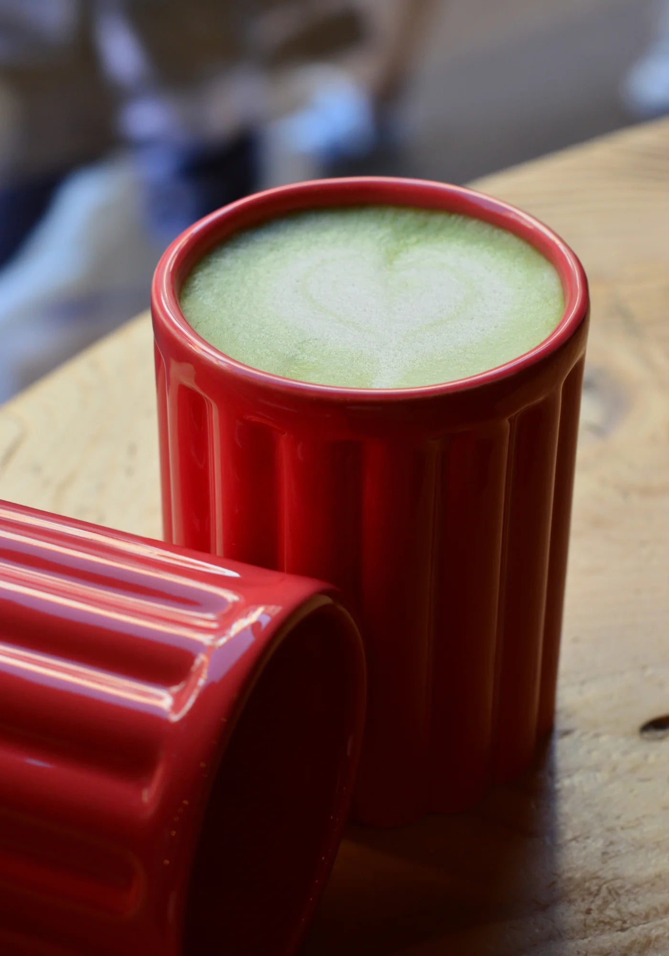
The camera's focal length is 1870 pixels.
Input: Check which of the upright red mug at (395, 507) and the mug rim at (361, 195) is farther from the camera.
Output: The mug rim.
Input: Which is the far one, the point at (321, 760) or the point at (181, 820)?
Output: The point at (321, 760).
Input: In terms of distance to the camera, which is greater: the point at (652, 673) or the point at (391, 635)?
Output: The point at (652, 673).
Input: Camera distance of the matcha latte?
Output: 35.7 centimeters.
